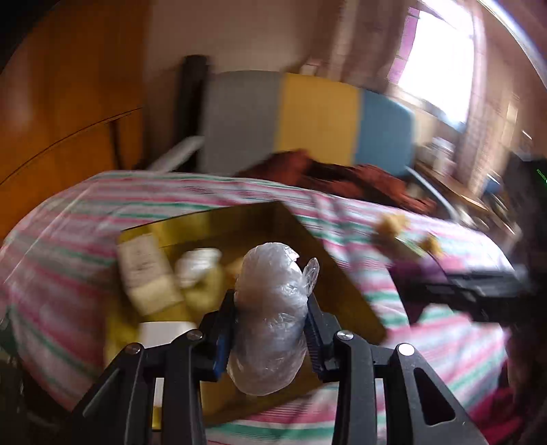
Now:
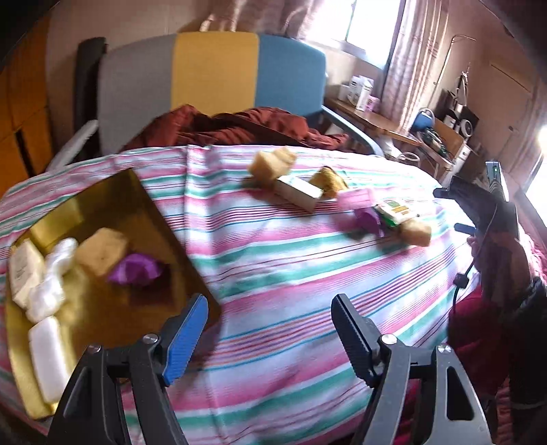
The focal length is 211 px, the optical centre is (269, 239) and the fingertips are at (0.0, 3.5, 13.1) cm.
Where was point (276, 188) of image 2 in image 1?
[395, 247]
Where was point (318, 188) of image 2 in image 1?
[423, 250]
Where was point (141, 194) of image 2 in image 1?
[289, 229]
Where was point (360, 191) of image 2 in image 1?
[453, 257]
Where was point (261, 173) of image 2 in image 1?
[384, 232]
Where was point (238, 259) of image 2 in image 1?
[377, 302]
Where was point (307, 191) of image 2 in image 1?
[418, 252]
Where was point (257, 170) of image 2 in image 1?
[382, 229]
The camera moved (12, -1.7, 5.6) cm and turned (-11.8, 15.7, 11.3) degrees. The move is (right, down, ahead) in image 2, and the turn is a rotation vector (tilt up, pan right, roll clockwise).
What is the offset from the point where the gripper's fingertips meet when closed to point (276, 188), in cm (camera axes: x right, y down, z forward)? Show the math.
Match in image 1: (395, 247)
Lens distortion: too large to triangulate
Depth by eye ≈ 34.3 cm
Right of the camera ≈ 1.3 cm
Down from the camera ≈ -8.4 cm
From the fingertips = (right, down, depth) − fingertips = (1.3, -8.4, 34.3) − (0.0, 3.5, 13.1) = (1.3, -11.9, 21.2) cm
Is that point where the fingertips would close? no
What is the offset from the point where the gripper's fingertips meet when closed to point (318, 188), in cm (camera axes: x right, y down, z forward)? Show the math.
Match in image 1: (423, 250)
Lens distortion: too large to triangulate
Depth by eye ≈ 33.7 cm
Right of the camera ≈ 8.3 cm
Down from the camera ≈ -8.4 cm
From the fingertips = (right, down, depth) − fingertips = (8.3, -8.4, 33.7) − (0.0, 3.5, 13.1) = (8.3, -11.9, 20.6) cm
Is that point where the fingertips would close? no
